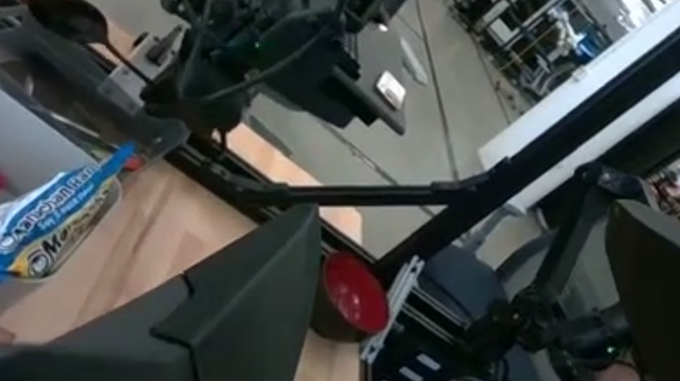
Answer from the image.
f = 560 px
6 in forward along the gripper axis — would that still leave it short of the printed food packet seen at column 26, row 232?
yes

Left or right: which way must the jaws travel to line up with the printed food packet seen at column 26, row 232?
left

Does the hand have to go higher or lower in its camera image to point at the printed food packet seen at column 26, row 232?
down

